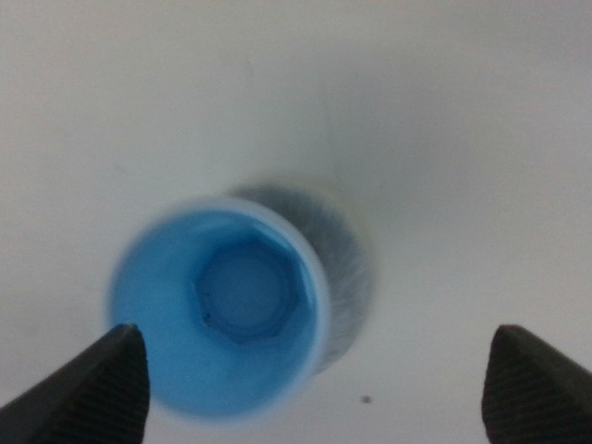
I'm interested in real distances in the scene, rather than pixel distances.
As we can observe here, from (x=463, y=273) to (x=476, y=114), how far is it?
72mm

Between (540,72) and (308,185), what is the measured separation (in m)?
0.115

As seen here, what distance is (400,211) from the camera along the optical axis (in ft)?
0.835

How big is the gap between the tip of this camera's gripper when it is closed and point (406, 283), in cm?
14.1

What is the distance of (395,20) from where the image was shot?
0.845 ft

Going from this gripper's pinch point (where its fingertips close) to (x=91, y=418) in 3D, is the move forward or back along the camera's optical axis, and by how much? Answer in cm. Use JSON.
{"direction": "back", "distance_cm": 2.9}

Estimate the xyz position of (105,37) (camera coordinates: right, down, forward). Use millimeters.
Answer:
(-89, -86, 259)

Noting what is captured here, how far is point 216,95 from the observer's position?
10.19 inches

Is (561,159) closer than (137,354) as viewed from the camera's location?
No

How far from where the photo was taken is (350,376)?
0.822 feet

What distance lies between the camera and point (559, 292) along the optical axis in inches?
9.89

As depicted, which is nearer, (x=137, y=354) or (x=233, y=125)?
(x=137, y=354)

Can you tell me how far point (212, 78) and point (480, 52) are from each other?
12.2 cm

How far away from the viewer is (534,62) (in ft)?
0.840

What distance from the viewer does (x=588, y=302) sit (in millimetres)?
251

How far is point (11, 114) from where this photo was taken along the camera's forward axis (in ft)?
0.846

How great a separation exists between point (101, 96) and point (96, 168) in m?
0.034

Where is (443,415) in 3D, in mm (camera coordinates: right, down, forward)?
(65, 85, 250)

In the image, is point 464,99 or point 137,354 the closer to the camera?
point 137,354

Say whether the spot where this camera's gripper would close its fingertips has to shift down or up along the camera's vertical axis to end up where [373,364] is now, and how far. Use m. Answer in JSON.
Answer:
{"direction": "down", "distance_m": 0.031}

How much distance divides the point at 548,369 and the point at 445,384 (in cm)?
16.2

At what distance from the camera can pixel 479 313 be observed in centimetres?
25.1

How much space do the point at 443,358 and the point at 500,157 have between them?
93mm

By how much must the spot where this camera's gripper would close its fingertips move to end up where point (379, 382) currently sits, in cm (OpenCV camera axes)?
(3.4, 3.9, 13.1)

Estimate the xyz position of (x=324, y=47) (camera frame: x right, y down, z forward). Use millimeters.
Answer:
(13, -80, 258)
